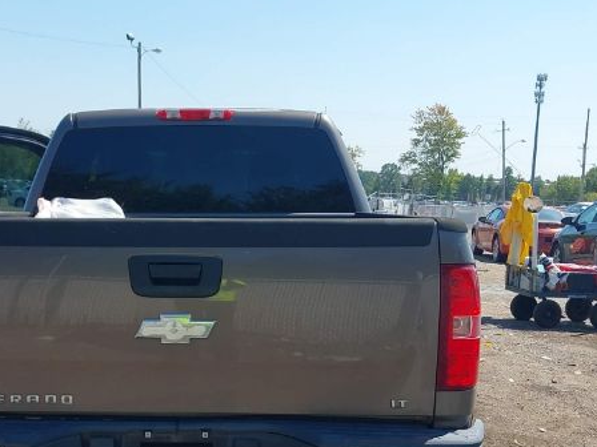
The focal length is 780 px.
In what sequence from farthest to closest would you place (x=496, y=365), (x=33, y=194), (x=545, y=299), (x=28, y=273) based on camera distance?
(x=545, y=299), (x=496, y=365), (x=33, y=194), (x=28, y=273)

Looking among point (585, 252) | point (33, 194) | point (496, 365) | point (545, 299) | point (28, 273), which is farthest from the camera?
point (585, 252)

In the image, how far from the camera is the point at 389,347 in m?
2.80

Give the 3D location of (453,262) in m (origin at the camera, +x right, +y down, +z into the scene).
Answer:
(0.54, 0.14, 2.83)

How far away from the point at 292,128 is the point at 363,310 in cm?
186

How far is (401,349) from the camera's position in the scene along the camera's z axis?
281cm

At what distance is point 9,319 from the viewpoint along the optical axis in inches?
104

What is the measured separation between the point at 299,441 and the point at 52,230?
115 cm

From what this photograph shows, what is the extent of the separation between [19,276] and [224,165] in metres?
1.84

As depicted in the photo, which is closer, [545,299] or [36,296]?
[36,296]

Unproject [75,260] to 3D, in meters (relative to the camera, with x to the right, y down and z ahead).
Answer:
(-0.78, 0.13, 2.68)

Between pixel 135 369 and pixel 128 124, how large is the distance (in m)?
1.94

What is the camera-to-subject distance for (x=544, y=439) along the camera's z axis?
19.0 feet

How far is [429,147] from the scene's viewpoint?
65403 millimetres

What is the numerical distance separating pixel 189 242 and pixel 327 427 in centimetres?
83

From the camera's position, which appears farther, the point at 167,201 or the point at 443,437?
the point at 167,201

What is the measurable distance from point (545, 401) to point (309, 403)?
460 centimetres

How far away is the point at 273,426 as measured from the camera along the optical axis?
279 centimetres

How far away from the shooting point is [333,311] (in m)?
2.77

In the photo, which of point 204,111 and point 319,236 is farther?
point 204,111

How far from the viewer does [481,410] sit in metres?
6.41

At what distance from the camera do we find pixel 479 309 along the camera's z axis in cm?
290

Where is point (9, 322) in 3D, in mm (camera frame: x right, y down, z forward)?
(-1019, 350, 2654)
